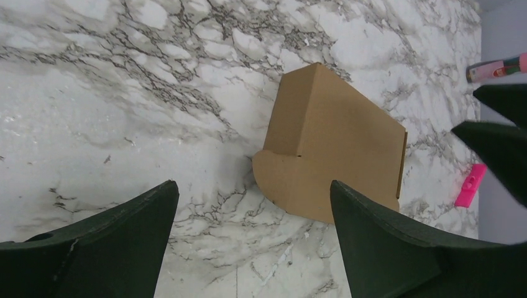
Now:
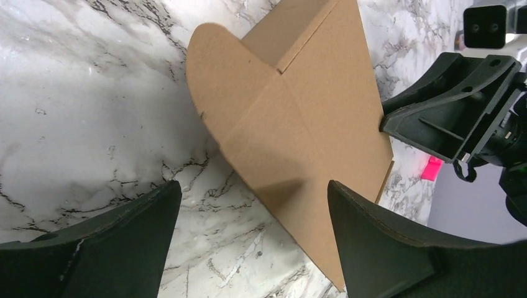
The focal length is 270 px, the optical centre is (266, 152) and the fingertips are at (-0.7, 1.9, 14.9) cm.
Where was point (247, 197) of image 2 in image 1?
[276, 217]
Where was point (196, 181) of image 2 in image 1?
[239, 205]
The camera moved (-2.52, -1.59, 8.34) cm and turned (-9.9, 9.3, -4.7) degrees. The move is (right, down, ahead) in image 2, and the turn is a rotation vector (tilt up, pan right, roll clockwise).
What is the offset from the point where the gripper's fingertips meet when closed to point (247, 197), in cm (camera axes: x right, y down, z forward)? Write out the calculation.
In image 1: (276, 217)
Lens distortion: small
With the camera's turn undone = (276, 217) rotated by (9.9, -9.3, 4.7) degrees = (229, 168)
Disparity in y = 168 - 197 = -29 px
Pixels from centre = 168 - 152 = 16 px
Depth = (focal length · move down - pixels from centre · move ahead) / disparity = (270 · (-1.59) - 16 · 8.34) / (-29) = (-429.3 - 133.44) / (-29) = -562.74 / (-29) = 19.4 cm
Right of the camera = (x - centre x) · depth / focal length = (247 - 266) · 19.4 / 270 = -1.4 cm
Down from the camera = (y - centre y) · depth / focal length = (197 - 152) · 19.4 / 270 = 3.2 cm
Offset = (right, down, depth) - fingertips = (-1.4, 3.2, 19.4) - (-0.7, 1.9, 14.9) = (-0.7, 1.3, 4.5) cm
Between the fingers? no
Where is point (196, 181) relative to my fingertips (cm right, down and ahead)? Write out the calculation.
In image 1: (239, 205)
Lens distortion: small
With the camera's turn undone = (239, 205) rotated by (9.9, -9.3, 4.7) degrees = (192, 154)
Disparity in y = 154 - 181 = -27 px
Pixels from centre = 154 - 152 = 2 px
Depth = (focal length · move down - pixels from centre · move ahead) / disparity = (270 · (-1.59) - 2 · 8.34) / (-27) = (-429.3 - 16.68) / (-27) = -445.98 / (-27) = 16.5 cm
Right of the camera = (x - centre x) · depth / focal length = (196 - 266) · 16.5 / 270 = -4.3 cm
Down from the camera = (y - centre y) · depth / focal length = (181 - 152) · 16.5 / 270 = 1.8 cm
Offset = (right, down, depth) - fingertips = (-4.3, 1.8, 16.5) - (-0.7, 1.9, 14.9) = (-3.6, -0.1, 1.6) cm
Between the fingers? maybe
